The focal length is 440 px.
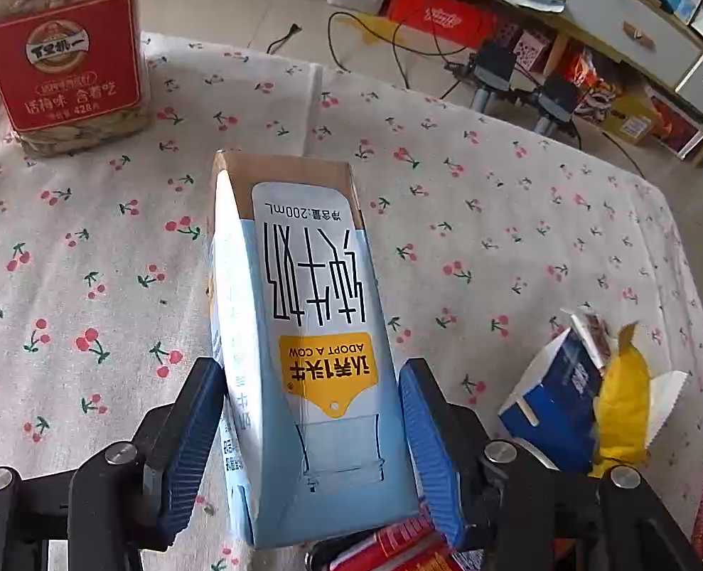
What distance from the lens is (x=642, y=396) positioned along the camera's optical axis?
0.429 ft

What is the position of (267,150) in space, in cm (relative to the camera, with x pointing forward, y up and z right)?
(24.5, 8.0, -4.9)

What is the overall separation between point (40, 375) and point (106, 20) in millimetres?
168

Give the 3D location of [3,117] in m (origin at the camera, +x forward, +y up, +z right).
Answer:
(0.201, 0.107, -0.226)

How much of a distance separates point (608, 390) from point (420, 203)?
0.540 ft

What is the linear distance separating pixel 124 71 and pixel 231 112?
0.08 meters

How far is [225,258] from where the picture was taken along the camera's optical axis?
0.381 feet

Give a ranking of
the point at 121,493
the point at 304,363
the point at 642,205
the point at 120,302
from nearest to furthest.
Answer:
the point at 121,493, the point at 304,363, the point at 120,302, the point at 642,205

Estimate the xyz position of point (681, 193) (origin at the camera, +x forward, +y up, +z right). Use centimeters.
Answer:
(107.6, 26.9, 106.3)

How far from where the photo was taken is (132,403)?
16.5cm

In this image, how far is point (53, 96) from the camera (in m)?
0.17

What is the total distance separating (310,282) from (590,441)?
0.505ft

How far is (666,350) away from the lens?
276 millimetres

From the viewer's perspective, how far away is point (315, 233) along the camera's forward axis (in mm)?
122

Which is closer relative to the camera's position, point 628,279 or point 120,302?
point 120,302

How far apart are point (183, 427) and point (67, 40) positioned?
0.615ft

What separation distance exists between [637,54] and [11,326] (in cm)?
136.9

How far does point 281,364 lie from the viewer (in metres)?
0.10

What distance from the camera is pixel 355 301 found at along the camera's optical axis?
11.9 centimetres

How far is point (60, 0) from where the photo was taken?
0.13 metres

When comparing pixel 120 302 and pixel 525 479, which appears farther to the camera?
pixel 120 302

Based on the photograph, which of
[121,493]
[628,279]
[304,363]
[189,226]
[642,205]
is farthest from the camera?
[642,205]

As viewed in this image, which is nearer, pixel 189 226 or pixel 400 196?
pixel 189 226
